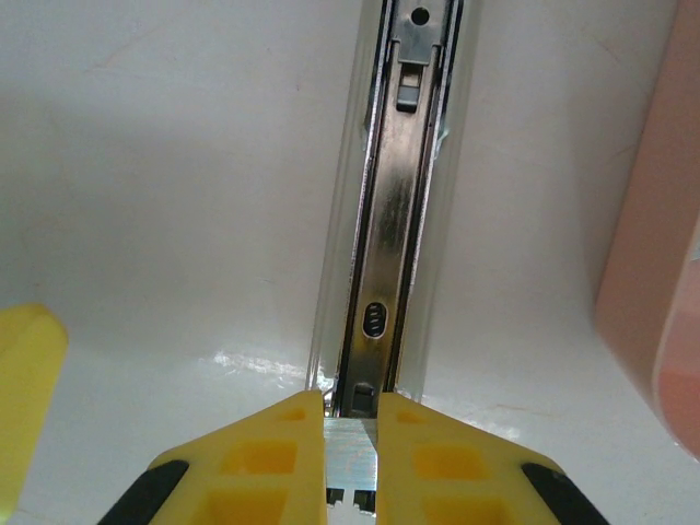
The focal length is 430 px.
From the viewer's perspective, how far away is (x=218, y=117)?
0.431ft

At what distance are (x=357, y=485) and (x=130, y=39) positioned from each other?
0.474 feet

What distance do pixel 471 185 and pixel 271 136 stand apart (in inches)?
2.42

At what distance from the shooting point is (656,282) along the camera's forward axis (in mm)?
89

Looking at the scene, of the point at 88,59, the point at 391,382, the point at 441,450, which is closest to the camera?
the point at 441,450

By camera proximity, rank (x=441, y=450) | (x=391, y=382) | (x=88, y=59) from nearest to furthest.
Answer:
(x=441, y=450) < (x=391, y=382) < (x=88, y=59)

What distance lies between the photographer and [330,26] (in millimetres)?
124

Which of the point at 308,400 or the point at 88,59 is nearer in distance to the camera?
the point at 308,400

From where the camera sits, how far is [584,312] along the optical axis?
4.99 inches

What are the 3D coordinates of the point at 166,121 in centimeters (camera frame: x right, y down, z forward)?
(-5.7, -4.4, 13.4)

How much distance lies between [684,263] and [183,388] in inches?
5.66

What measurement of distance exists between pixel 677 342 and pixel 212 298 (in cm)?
14.1

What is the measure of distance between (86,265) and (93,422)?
5.8cm

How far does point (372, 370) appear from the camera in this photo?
106mm

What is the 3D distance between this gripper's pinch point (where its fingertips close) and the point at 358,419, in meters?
0.013

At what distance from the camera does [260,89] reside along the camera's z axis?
0.422ft

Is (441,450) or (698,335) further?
(698,335)

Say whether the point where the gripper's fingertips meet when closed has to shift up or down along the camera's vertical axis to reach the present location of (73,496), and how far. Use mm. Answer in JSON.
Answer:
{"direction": "down", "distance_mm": 54}

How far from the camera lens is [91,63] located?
134mm

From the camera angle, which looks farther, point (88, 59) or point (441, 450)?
point (88, 59)

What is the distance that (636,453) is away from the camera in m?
0.131

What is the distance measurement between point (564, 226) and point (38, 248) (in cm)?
17.0

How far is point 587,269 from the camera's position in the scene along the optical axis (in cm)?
12.5

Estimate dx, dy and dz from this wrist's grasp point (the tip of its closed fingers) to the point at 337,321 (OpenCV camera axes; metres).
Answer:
(-0.005, -0.015, 0.042)

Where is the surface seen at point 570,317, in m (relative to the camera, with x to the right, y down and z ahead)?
(0.066, 0.016, 0.127)

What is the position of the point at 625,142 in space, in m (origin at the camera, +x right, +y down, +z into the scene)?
(0.077, -0.033, 0.119)

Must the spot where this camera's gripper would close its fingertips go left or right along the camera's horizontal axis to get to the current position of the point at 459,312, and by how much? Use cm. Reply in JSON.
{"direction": "right", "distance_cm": 3.3}
